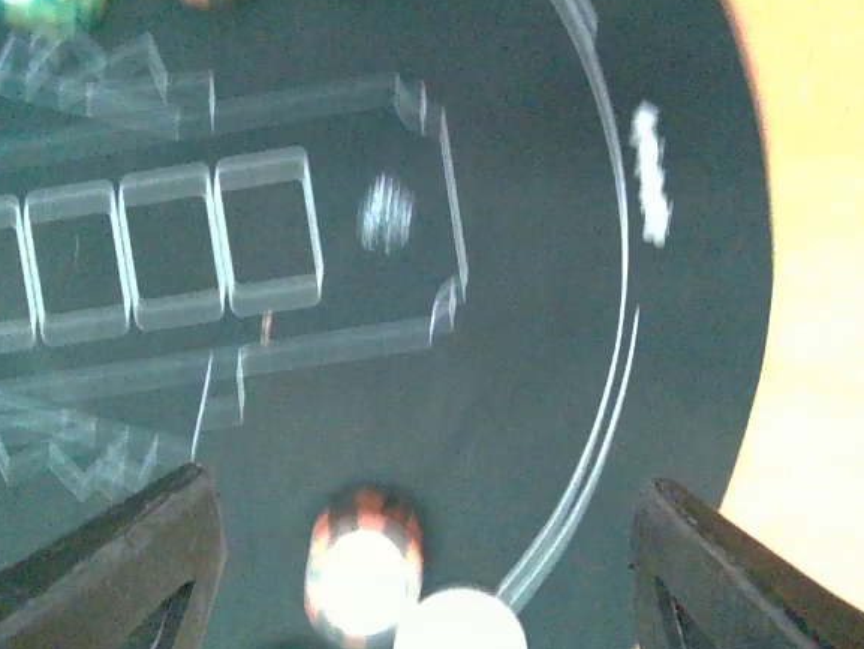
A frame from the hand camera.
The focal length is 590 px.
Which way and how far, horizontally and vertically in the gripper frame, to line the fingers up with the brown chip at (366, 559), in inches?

The in-plane displacement from the gripper axis to the brown chip at (366, 559) amounts to 0.9 in to the left and 3.6 in down.

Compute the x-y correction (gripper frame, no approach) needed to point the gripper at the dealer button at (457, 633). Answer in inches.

Shift 0.4 in to the right and 4.8 in down.

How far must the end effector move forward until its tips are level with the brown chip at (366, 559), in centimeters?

The brown chip at (366, 559): 6.5 cm.

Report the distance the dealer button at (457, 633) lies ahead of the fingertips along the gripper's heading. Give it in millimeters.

I'd say 62 mm.

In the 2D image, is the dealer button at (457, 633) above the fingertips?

No.

